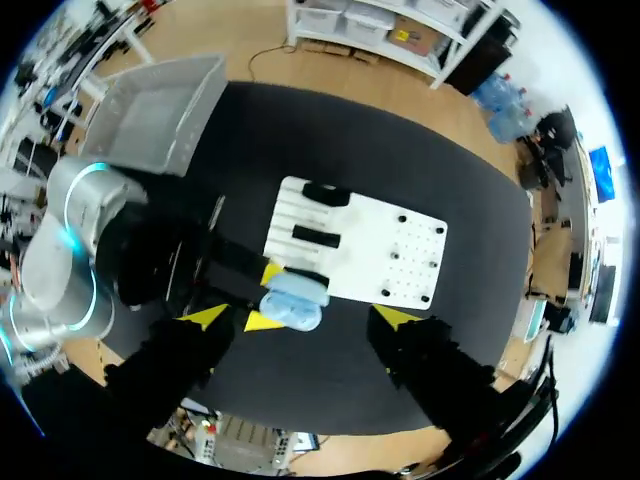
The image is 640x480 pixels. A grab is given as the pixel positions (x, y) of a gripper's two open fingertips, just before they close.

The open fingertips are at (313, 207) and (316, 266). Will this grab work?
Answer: No

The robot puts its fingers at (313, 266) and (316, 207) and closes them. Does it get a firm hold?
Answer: No

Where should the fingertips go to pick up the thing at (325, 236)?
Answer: [[287, 230], [343, 241]]

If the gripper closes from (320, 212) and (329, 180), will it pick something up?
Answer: Yes

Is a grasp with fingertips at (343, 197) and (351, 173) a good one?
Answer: No

